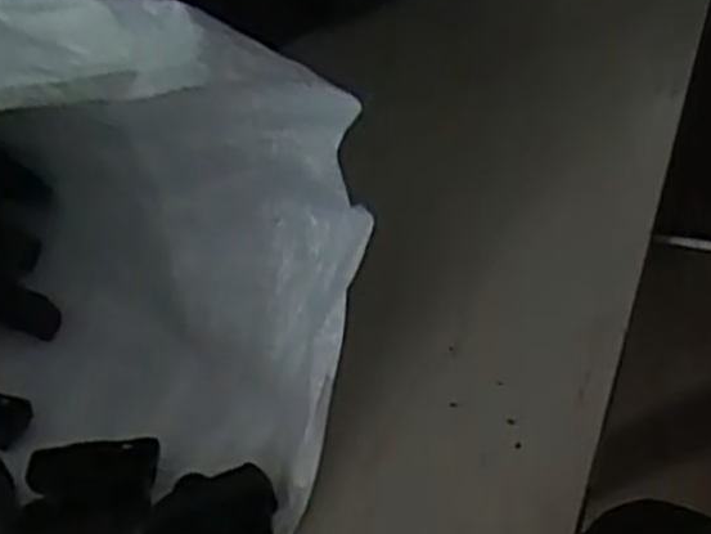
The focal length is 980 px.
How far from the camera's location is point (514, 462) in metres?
0.390

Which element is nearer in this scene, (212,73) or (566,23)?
(212,73)

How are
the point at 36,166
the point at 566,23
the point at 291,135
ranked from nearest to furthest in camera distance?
the point at 291,135 < the point at 36,166 < the point at 566,23

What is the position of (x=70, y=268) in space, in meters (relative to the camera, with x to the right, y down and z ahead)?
(-0.137, 0.000, 0.502)

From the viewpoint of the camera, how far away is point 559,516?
364 mm

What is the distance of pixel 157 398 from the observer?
429mm

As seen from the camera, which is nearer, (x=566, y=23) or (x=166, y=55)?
(x=166, y=55)

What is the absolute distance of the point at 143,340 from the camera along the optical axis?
454mm

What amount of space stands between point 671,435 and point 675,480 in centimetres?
5.7

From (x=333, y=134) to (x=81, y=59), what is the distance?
89 millimetres

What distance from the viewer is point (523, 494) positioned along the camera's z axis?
0.377 metres

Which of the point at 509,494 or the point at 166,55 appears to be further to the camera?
the point at 509,494

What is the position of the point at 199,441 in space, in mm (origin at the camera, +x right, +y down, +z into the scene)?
(-62, 72, 416)

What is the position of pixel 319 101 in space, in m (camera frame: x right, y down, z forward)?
(-0.012, -0.060, 0.359)

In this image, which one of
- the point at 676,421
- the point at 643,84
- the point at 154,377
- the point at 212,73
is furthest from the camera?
the point at 676,421

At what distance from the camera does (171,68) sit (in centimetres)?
33.7

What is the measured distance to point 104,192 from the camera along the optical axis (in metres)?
0.463

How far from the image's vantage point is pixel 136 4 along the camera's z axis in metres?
0.358

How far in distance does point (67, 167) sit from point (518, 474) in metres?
0.258

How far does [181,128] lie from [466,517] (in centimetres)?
19.0

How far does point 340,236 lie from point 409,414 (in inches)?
3.31

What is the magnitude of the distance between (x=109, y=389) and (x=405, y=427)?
0.129 m

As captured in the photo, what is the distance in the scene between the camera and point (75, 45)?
0.357 meters
